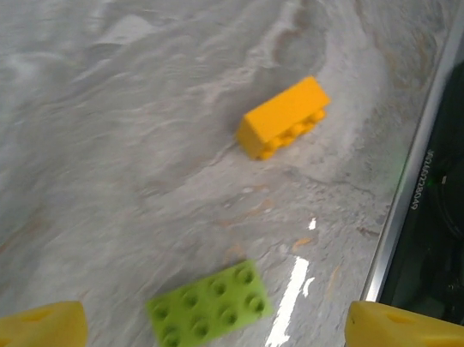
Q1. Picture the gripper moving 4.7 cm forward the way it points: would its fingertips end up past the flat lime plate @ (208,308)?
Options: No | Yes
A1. No

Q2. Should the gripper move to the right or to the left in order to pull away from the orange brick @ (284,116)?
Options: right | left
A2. left

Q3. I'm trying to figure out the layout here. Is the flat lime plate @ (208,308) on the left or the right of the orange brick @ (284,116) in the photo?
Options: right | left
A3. left

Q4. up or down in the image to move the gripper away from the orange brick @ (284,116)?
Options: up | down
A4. down

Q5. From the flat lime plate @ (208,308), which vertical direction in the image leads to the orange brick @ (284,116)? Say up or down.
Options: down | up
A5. up

